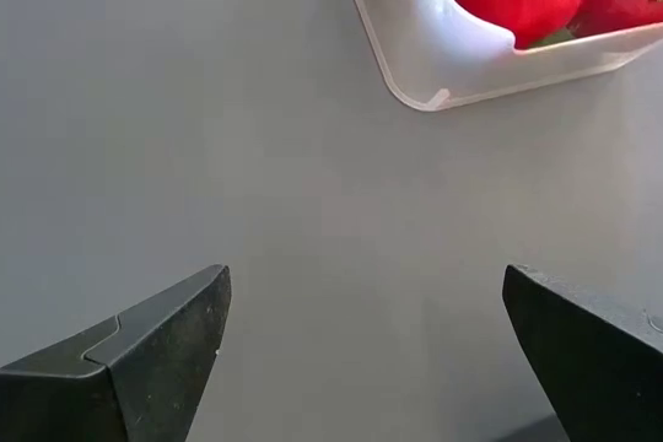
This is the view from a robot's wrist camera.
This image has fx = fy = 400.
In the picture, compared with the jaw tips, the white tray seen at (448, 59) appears higher.
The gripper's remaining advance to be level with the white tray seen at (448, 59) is 9cm.
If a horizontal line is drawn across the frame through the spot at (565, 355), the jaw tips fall above it.
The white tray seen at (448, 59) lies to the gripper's right.
